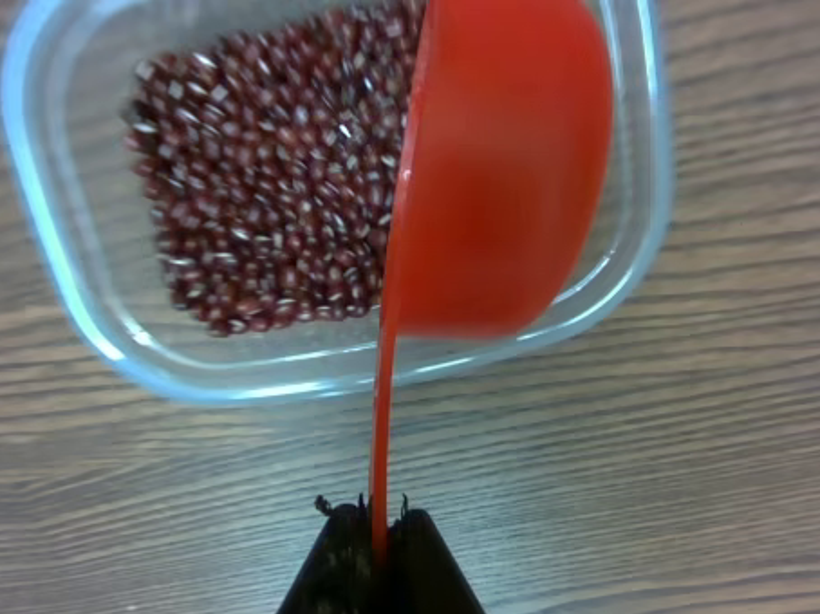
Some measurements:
> What's the spacing between the jaw tips and the bowl at (282, 367)? Answer in a sentence.
The bowl at (282, 367) is 7.7 centimetres away.
